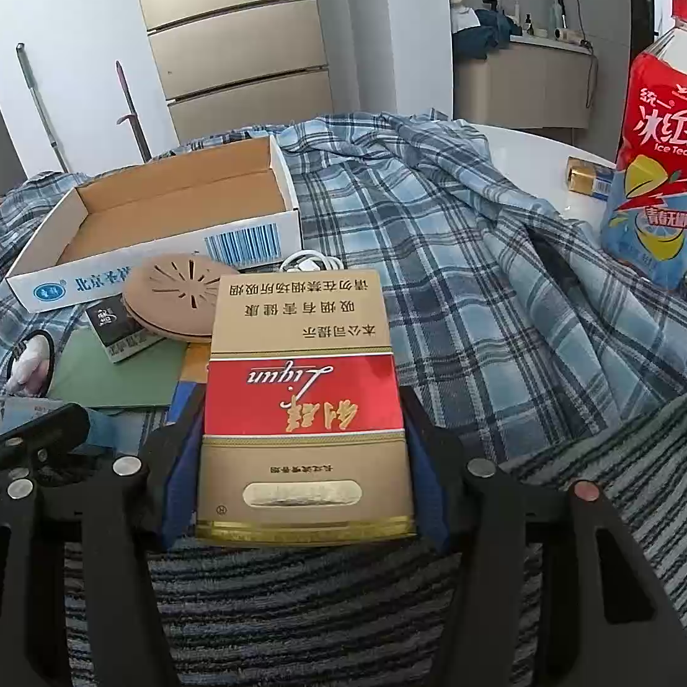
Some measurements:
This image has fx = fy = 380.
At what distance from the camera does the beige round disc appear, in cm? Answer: Roughly 20.8cm from the viewpoint.
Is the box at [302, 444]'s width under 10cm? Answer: yes
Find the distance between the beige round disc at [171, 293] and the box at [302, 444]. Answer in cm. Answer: Roughly 14.2cm.
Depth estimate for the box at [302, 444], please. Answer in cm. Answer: About 9.3cm from the camera.
